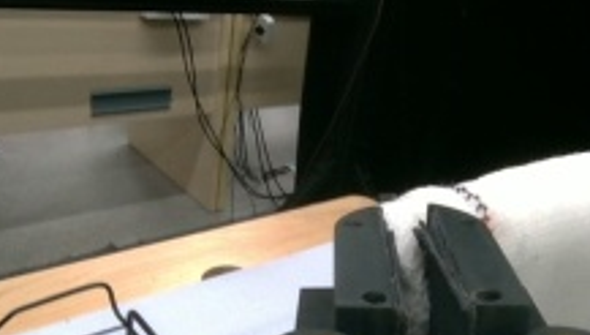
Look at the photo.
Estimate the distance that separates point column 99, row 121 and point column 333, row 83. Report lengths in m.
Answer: 0.60 m
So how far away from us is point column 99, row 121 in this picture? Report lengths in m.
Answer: 1.54 m
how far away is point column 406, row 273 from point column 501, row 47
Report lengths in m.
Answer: 1.42 m
